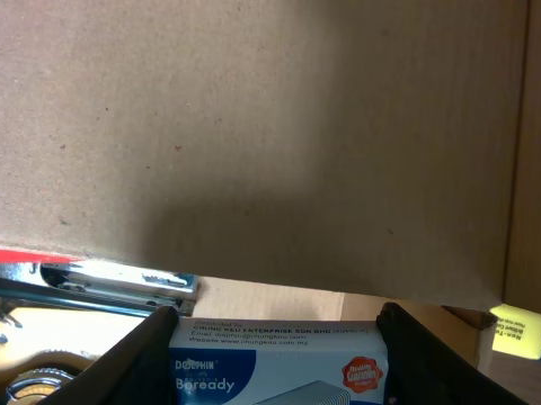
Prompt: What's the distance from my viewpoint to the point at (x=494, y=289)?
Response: It's roughly 8.9 cm from the lens.

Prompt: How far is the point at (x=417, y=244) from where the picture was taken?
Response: 8.7 cm, roughly.

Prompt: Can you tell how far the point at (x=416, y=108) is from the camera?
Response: Close to 8.7 cm.

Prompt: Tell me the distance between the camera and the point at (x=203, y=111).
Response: It's about 8.2 cm away.

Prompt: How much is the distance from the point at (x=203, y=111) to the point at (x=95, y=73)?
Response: ~2.5 cm

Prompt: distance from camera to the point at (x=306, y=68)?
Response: Around 8.4 cm.

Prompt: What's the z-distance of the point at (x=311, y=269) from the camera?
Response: 8.5 cm from the camera.

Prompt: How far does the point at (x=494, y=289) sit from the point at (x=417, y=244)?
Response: My estimate is 2.3 cm.

